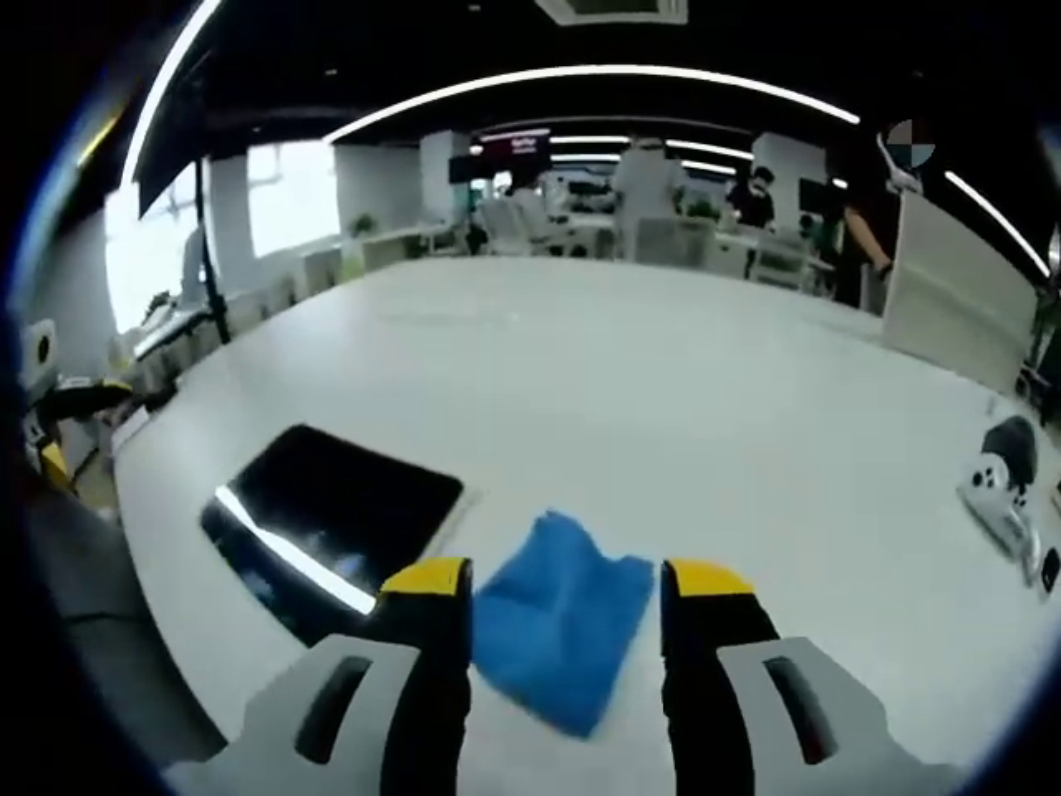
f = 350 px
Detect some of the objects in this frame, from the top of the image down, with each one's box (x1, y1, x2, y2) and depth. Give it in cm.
green potted plant: [686, 199, 721, 221]; 266.4 cm
green potted plant: [348, 212, 378, 239]; 354.2 cm
black tablet: [201, 425, 466, 643]; 19.6 cm
blue cloth: [472, 511, 653, 738]; 14.0 cm

